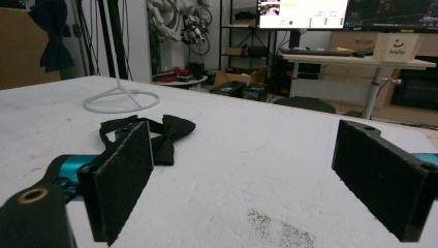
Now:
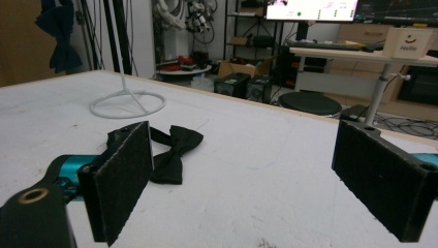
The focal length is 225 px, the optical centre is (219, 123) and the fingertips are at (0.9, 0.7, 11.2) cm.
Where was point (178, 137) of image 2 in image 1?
[170, 124]
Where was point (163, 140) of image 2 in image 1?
[157, 129]
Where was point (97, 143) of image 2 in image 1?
[90, 132]
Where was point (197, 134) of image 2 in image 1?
[190, 123]
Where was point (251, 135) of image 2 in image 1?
[243, 125]
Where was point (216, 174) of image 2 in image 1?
[207, 156]
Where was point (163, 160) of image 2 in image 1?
[155, 143]
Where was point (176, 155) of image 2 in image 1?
[168, 139]
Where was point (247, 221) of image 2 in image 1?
[237, 195]
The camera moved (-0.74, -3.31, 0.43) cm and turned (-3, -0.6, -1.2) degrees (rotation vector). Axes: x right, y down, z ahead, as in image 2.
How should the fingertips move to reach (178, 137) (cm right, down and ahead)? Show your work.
In image 1: (170, 124)
Lens distortion: small
Corrected for the turn = (170, 124) rotated by (3, 0.6, 1.2) degrees = (173, 111)
Parallax in y = 111 - 137 = -26 px
Pixels from centre = 111 - 123 = -12 px
Depth = (focal length * move down - pixels from centre * move ahead) / parallax = (225 * (-3.31) - (-12) * 0.43) / (-26) = (-744.75 - (-5.16)) / (-26) = -739.59 / (-26) = 28.4 cm
Right of the camera = (x - centre x) * depth / focal length = (178 - 219) * 28.4 / 225 = -5.2 cm
Down from the camera = (y - centre y) * depth / focal length = (137 - 123) * 28.4 / 225 = 1.8 cm
From the fingertips = (right, down, depth) - fingertips = (-5.2, 1.8, 28.4) - (0.9, 0.7, 11.2) = (-6.1, 1.1, 17.2) cm
Between the fingers? no
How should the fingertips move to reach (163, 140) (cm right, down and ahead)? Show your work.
In image 1: (157, 129)
Lens distortion: small
Corrected for the turn = (157, 129) rotated by (3, 0.6, 1.2) degrees = (160, 116)
Parallax in y = 116 - 140 = -24 px
Pixels from centre = 116 - 123 = -7 px
Depth = (focal length * move down - pixels from centre * move ahead) / parallax = (225 * (-3.31) - (-7) * 0.43) / (-24) = (-744.75 - (-3.01)) / (-24) = -741.74 / (-24) = 30.9 cm
Right of the camera = (x - centre x) * depth / focal length = (163 - 219) * 30.9 / 225 = -7.7 cm
Down from the camera = (y - centre y) * depth / focal length = (140 - 123) * 30.9 / 225 = 2.3 cm
From the fingertips = (right, down, depth) - fingertips = (-7.7, 2.3, 30.9) - (0.9, 0.7, 11.2) = (-8.6, 1.6, 19.7) cm
Between the fingers? no
